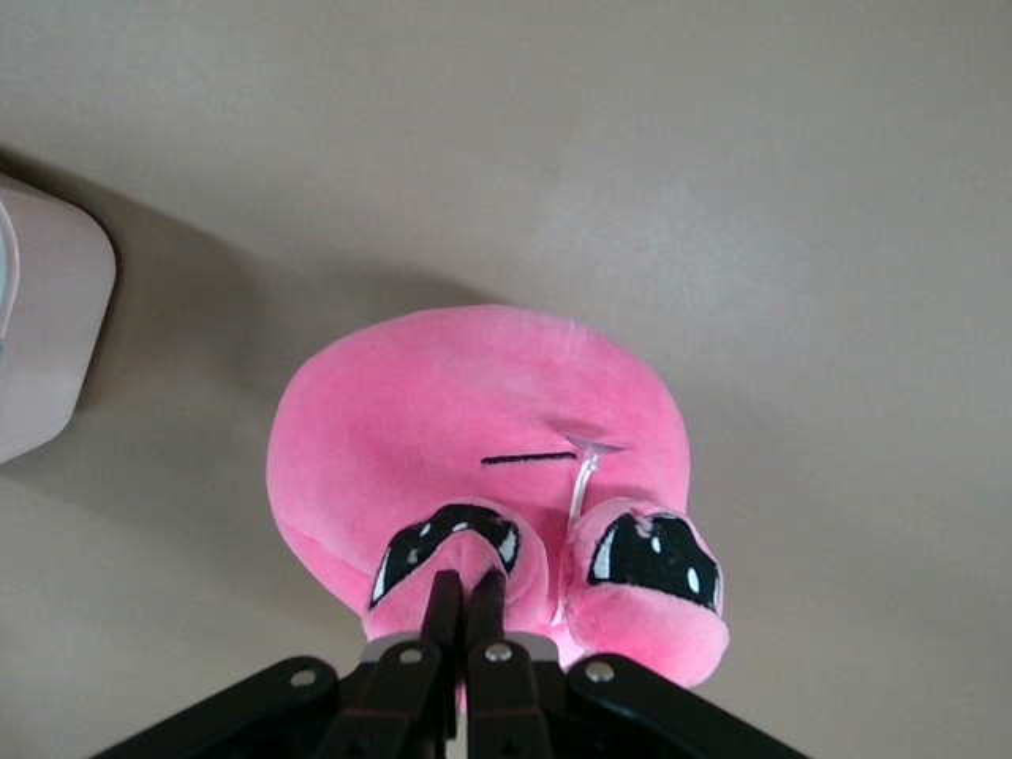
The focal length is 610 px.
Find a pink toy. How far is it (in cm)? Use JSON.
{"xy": [472, 441], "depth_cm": 20.9}
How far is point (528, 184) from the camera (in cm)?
44.2
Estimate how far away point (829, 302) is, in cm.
45.1
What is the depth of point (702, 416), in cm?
47.3
